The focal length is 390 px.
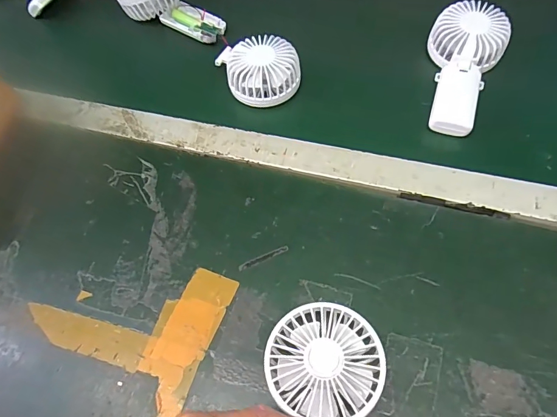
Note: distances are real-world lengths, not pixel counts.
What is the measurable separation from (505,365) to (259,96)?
35.7cm

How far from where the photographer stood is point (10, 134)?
1.450ft

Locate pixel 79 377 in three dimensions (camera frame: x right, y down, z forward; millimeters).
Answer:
(-170, 145, 337)

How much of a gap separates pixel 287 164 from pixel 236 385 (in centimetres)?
22.2

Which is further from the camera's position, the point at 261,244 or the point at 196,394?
the point at 261,244

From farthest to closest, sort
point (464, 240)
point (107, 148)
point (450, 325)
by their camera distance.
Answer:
point (107, 148), point (464, 240), point (450, 325)

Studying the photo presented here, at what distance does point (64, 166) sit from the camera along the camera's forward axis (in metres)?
0.435

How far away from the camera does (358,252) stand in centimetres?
38.1

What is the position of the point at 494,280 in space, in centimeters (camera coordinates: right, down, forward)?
(19.6, 6.5, 35.9)

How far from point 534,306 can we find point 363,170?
0.646 ft

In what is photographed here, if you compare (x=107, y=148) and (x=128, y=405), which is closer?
(x=128, y=405)

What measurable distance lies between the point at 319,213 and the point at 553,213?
0.225 metres

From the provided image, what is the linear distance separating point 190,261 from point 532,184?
35.0 centimetres

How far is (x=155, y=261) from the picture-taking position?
38.3cm

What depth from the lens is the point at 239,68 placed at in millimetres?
457

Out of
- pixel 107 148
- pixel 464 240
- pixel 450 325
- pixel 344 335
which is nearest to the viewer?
pixel 344 335

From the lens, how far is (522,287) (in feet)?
1.159

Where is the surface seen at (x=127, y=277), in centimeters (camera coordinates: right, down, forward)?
(-14.6, 6.7, 37.8)

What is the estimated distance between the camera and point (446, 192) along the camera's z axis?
1.301 ft

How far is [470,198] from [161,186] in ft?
1.057

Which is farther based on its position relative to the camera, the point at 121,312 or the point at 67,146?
the point at 67,146

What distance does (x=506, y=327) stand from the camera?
340 millimetres

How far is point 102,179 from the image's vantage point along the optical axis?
42.9 centimetres
